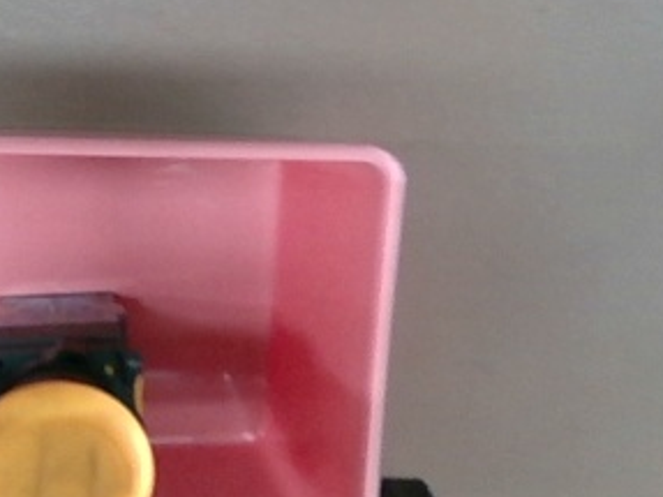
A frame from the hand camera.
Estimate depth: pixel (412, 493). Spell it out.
fifteen centimetres
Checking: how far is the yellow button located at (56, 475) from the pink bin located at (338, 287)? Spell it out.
eight centimetres
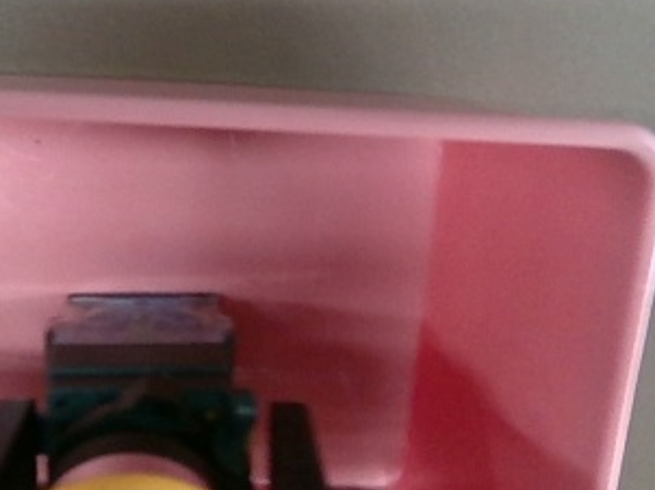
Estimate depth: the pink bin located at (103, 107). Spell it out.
eleven centimetres
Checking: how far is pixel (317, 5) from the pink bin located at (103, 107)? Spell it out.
seven centimetres
